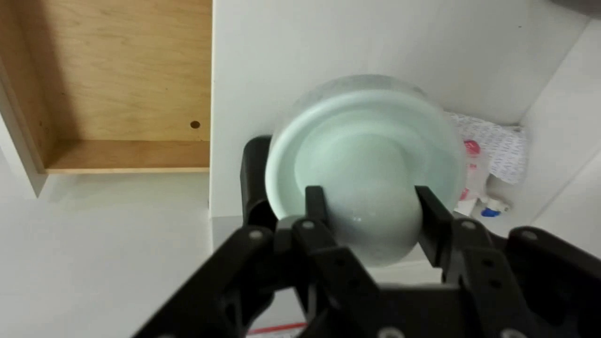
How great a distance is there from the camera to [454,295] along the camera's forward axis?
9.3cm

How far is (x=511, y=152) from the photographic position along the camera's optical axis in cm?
67.2

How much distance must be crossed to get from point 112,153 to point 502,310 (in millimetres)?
748

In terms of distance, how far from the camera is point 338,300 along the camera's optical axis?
82mm

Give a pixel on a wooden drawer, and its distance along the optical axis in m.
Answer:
(117, 70), 0.627 m

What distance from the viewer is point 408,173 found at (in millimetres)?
155

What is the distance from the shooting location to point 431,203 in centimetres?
14.6

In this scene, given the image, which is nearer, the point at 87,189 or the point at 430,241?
the point at 430,241

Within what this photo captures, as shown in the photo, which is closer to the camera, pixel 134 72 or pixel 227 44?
pixel 227 44

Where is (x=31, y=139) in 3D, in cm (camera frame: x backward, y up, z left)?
(-58.8, 5.2, 46.4)

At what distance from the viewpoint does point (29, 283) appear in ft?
1.83

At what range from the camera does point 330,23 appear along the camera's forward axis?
0.49 m

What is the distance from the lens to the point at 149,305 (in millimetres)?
559

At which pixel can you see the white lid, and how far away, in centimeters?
(328,127), 16.0 centimeters

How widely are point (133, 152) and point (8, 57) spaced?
0.25 metres

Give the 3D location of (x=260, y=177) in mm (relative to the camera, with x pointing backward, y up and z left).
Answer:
(-505, -11, 62)

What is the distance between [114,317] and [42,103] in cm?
40.3

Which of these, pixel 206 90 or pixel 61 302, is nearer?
pixel 61 302

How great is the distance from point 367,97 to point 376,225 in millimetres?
54
